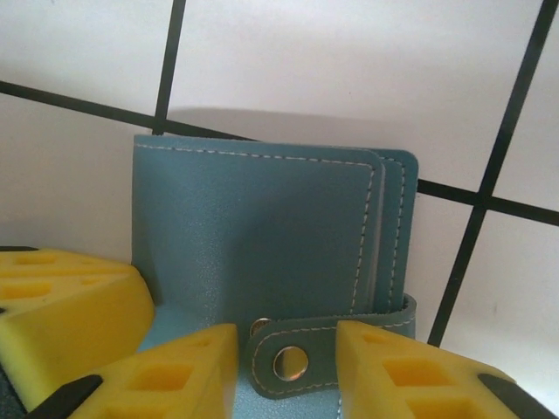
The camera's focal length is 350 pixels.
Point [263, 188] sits 3.6 inches from the camera.
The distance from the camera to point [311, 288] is 3.7 inches.
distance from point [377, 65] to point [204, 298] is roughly 3.2 inches
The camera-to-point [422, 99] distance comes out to 3.8 inches.
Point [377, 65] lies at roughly 3.8 inches from the camera.
